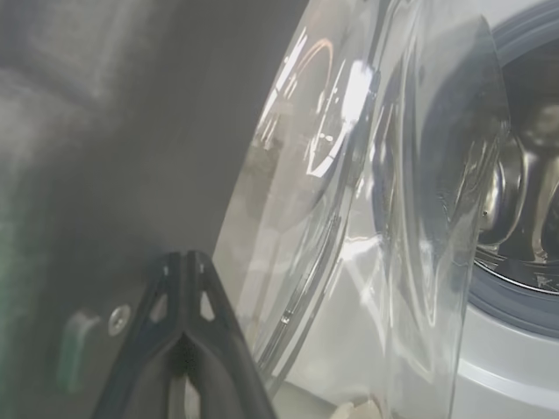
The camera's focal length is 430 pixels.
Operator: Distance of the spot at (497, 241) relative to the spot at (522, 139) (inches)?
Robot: 4.3 in.
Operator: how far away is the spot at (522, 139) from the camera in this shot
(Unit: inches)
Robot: 17.8 in.
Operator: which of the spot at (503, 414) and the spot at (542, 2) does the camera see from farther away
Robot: The spot at (503, 414).
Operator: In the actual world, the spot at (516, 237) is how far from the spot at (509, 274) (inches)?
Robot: 1.7 in.
